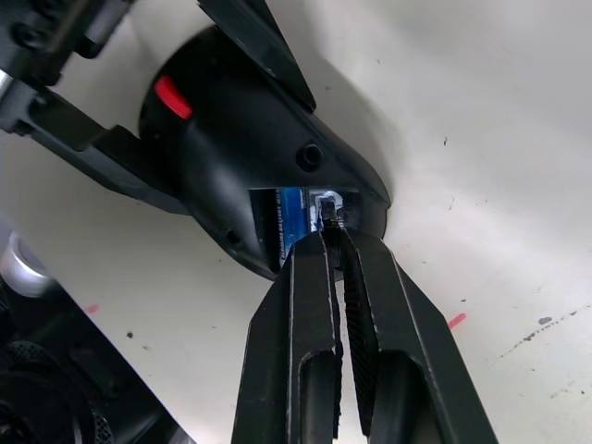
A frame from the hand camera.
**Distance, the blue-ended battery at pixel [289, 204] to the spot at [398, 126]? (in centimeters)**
Approximately 5.5cm.

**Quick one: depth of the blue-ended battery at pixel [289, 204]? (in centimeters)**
Approximately 13.0cm.

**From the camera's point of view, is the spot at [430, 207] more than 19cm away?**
No.

